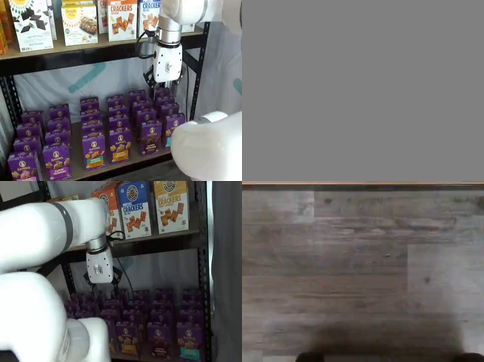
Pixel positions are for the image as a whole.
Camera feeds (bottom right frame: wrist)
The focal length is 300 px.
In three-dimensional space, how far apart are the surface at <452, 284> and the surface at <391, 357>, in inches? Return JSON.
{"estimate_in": 10.0}
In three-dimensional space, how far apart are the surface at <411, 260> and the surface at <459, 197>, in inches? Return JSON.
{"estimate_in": 8.2}
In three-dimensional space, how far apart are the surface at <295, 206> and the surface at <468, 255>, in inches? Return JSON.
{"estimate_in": 18.7}
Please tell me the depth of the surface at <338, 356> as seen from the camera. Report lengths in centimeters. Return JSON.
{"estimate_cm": 78.7}
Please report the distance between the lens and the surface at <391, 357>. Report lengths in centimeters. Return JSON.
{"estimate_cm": 78.6}
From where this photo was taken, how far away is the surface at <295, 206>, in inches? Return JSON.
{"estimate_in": 31.4}
